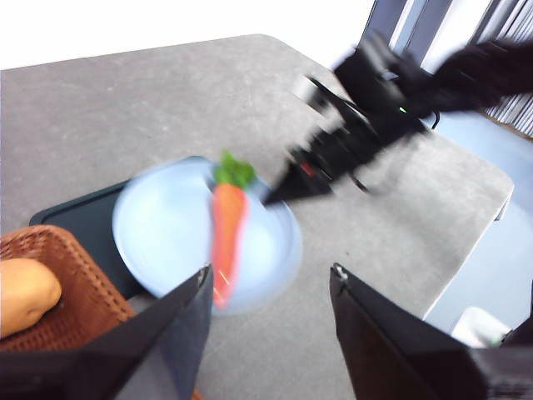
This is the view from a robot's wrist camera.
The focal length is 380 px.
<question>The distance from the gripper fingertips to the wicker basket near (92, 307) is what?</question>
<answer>29.1 centimetres in a straight line.</answer>
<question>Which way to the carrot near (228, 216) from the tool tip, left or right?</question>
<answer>Left for the carrot near (228, 216).</answer>
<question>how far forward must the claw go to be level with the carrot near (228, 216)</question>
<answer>Approx. 34.5 centimetres.</answer>
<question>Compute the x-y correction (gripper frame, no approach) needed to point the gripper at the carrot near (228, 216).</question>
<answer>Move 5.8 centimetres left and 12.2 centimetres down.</answer>
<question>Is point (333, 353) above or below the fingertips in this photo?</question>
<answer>In the photo, point (333, 353) is below the fingertips.</answer>
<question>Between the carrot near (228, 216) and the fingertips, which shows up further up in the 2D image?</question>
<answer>In the 2D image, the carrot near (228, 216) appears further up.</answer>
